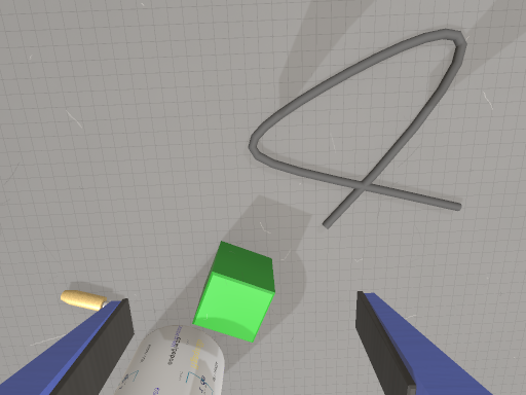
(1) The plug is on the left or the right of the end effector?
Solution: Left.
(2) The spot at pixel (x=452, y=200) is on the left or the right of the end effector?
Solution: Right.
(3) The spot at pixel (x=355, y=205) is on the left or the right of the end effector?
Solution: Right.
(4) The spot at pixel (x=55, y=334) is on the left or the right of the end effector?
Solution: Left.
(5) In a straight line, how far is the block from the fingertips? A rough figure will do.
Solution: 0.07 meters.
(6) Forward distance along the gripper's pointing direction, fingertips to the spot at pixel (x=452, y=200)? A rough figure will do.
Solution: 0.11 meters.
